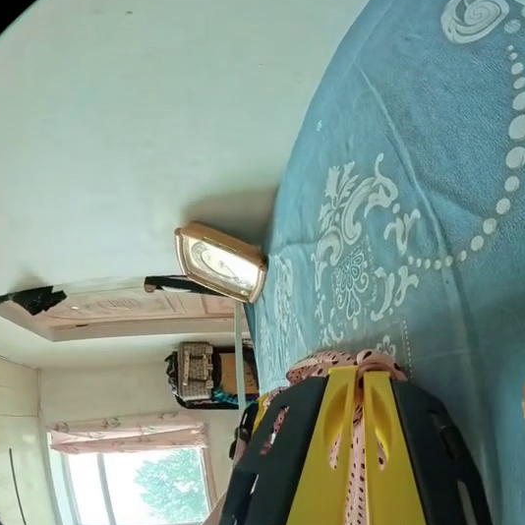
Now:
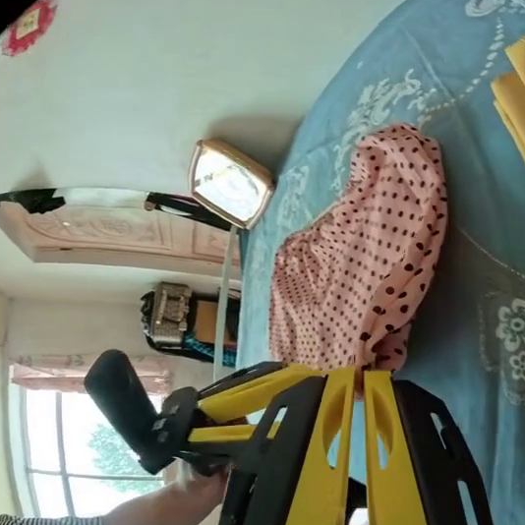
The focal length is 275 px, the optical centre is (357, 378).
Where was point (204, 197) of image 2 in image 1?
[200, 276]
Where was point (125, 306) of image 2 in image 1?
[152, 364]
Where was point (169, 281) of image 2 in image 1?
[189, 341]
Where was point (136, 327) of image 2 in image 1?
[165, 387]
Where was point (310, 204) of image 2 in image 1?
[299, 319]
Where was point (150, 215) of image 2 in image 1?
[154, 293]
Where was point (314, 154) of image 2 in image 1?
[293, 250]
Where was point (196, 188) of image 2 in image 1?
[189, 268]
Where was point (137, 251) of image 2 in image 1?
[151, 319]
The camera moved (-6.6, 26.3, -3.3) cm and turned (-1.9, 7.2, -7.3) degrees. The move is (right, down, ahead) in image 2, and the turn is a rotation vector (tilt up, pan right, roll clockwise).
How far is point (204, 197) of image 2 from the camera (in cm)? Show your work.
Same point in image 1: (200, 276)
Lens distortion: too large to triangulate
Depth ≈ 104.7 cm
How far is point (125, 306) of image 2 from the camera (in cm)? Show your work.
Same point in image 1: (152, 364)
Lens distortion: too large to triangulate
Depth ≈ 256.0 cm
